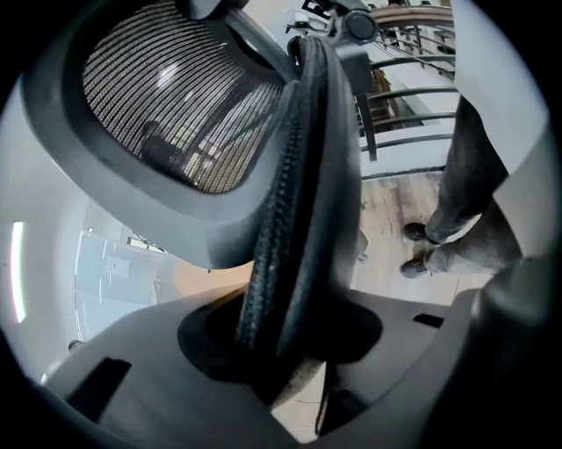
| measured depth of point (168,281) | 79.6 inches. |
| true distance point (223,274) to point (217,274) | 1.7 inches. |
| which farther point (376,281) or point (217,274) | Point (376,281). |
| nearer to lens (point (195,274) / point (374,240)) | Point (195,274). |
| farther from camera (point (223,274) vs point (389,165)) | Point (389,165). |
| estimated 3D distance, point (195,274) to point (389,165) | 56.3 inches. |
